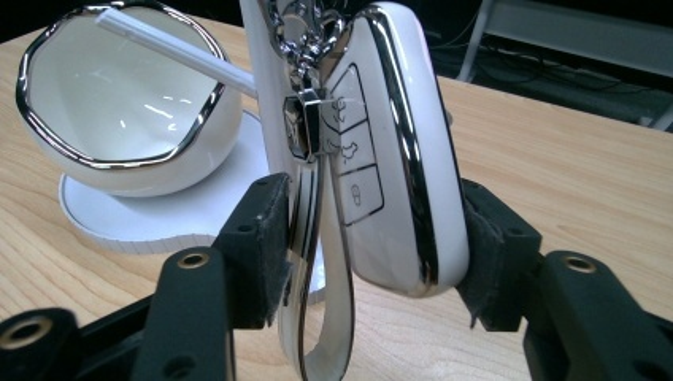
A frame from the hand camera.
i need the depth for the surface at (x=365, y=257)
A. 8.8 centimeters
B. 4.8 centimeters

A.

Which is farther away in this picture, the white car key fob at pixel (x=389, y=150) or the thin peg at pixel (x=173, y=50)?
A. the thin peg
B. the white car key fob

A.

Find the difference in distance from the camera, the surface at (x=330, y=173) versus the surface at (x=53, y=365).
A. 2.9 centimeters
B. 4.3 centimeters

B.

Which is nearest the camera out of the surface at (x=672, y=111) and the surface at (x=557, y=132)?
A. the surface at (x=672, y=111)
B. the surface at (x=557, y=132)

B.

